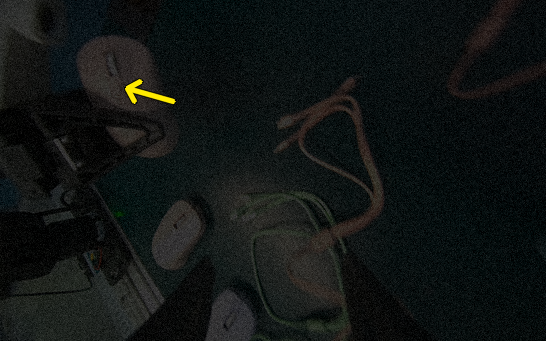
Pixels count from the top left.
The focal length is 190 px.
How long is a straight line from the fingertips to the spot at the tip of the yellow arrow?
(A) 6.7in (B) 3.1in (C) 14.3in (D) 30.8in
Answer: (A) 6.7in
